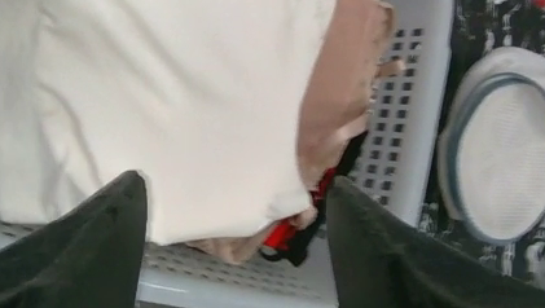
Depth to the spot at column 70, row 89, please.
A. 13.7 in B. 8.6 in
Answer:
B
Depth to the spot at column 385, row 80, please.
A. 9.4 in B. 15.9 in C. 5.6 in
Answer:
B
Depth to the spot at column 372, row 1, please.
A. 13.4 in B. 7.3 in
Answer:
A
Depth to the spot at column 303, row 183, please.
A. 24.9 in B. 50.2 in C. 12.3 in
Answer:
C
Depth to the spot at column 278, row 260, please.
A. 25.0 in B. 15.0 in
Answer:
B
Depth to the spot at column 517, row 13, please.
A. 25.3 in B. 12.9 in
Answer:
A
